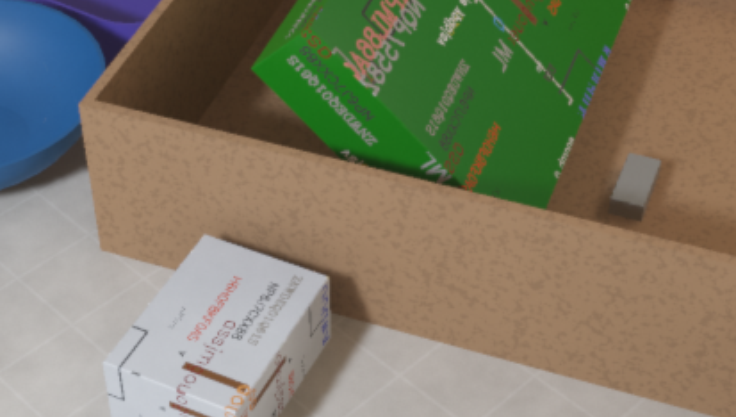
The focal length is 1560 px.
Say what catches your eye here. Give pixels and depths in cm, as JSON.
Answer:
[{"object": "box", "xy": [220, 351], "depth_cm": 86.5}, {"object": "block", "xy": [635, 188], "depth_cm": 101.9}]

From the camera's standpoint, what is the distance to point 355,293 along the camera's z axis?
94.0 cm

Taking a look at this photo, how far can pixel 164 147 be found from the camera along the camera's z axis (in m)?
0.915

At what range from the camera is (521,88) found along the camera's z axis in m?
0.997

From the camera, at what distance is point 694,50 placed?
1.151 meters

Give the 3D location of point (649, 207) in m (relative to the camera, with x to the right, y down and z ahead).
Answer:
(0.184, -0.001, 1.026)

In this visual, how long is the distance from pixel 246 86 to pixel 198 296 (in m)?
0.262

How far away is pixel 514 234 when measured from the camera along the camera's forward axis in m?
0.863

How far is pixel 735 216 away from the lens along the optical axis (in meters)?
1.020

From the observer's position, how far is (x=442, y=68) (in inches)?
37.39

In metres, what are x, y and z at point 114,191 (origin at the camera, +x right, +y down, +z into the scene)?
(-0.155, -0.010, 0.957)

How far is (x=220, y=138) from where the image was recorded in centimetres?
89.5
